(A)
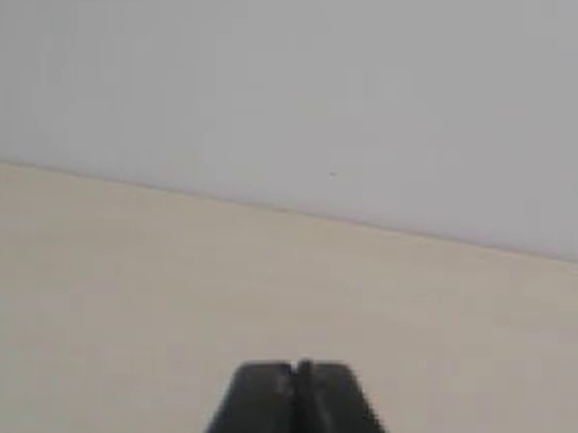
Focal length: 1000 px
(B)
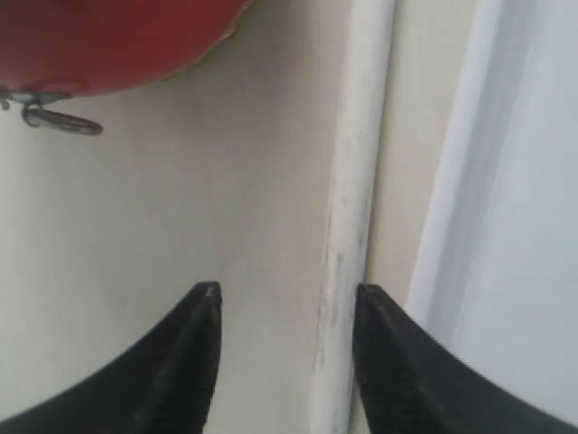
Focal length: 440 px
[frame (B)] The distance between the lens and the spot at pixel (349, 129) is 151 millimetres.
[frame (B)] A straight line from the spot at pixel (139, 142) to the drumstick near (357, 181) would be 94 millimetres long.
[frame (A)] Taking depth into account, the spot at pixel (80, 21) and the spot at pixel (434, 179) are 270 millimetres apart.
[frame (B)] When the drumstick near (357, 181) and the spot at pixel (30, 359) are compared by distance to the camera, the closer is the drumstick near (357, 181).
